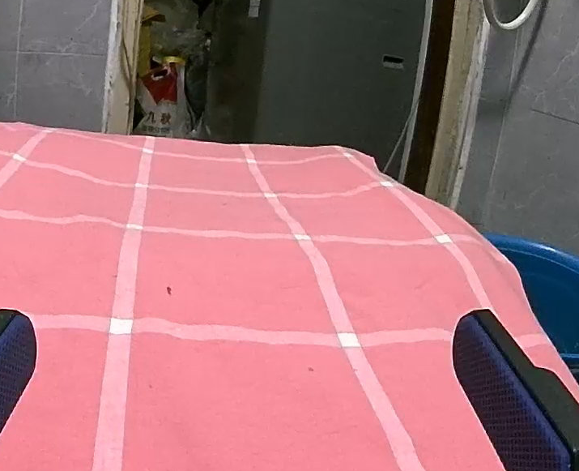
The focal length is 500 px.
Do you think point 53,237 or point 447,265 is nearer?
point 53,237

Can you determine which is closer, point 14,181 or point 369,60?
point 14,181

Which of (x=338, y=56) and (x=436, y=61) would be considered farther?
(x=338, y=56)

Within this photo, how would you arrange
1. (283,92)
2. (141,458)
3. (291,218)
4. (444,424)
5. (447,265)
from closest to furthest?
1. (141,458)
2. (444,424)
3. (447,265)
4. (291,218)
5. (283,92)

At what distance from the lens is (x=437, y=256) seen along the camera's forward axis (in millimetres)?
324

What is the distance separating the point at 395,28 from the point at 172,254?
1.245 m

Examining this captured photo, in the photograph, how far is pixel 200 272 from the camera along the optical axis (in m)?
0.257

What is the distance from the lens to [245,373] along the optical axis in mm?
199

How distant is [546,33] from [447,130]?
31.6cm

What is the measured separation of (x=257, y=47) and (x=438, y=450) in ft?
3.896

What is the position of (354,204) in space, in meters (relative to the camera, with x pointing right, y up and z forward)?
(0.053, 0.024, 0.400)

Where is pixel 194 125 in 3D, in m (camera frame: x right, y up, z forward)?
(-0.344, 0.399, 1.756)

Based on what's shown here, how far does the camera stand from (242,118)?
1.328 m

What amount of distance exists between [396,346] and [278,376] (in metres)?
0.064

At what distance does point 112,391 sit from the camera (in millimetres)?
174

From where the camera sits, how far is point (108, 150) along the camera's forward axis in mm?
444

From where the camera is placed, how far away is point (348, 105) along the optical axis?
1329mm

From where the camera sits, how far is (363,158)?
21.02 inches

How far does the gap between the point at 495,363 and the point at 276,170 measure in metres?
0.400

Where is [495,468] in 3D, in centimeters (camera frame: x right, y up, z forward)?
(8.3, -9.3, 17.0)

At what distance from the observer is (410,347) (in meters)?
0.235

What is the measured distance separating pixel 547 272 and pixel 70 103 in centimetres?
77.0

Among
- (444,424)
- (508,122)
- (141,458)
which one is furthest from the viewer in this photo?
(508,122)
